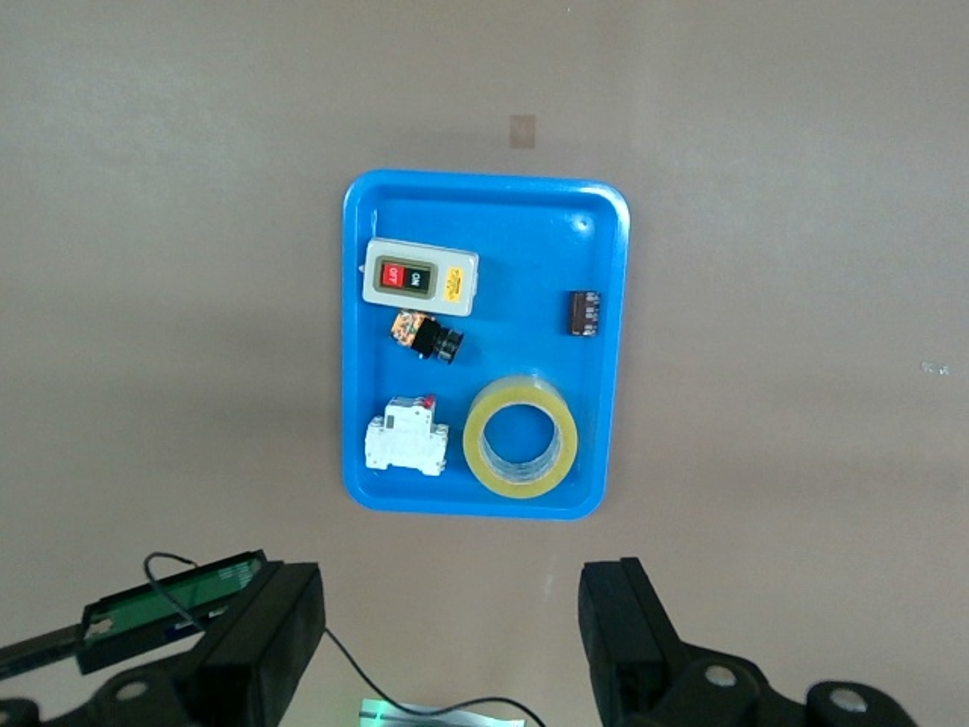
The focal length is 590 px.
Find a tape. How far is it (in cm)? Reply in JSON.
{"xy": [523, 480], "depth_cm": 57.5}
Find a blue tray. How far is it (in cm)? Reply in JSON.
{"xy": [550, 238], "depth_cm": 56.3}
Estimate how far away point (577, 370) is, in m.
0.591
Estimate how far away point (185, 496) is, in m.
0.626
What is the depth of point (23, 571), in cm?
64.7
